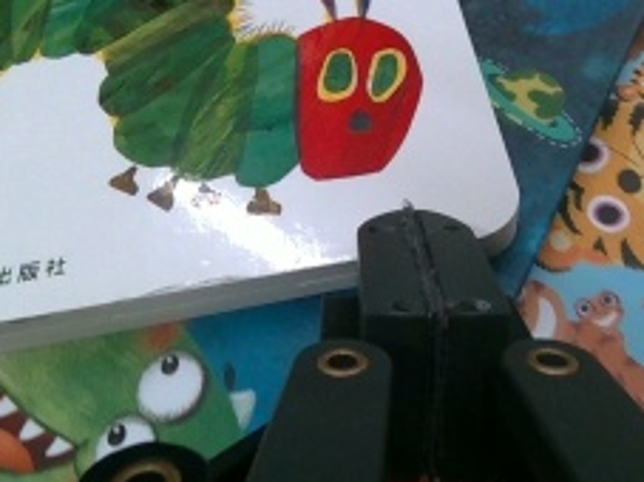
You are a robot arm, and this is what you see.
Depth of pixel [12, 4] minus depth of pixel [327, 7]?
~3.0 centimeters
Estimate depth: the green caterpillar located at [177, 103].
~12.2 centimeters
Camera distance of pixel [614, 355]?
~10.8 centimeters
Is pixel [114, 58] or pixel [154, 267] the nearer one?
pixel [154, 267]
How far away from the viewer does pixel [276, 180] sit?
~10.3 centimeters
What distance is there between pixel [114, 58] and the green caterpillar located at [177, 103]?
~2.6 centimeters
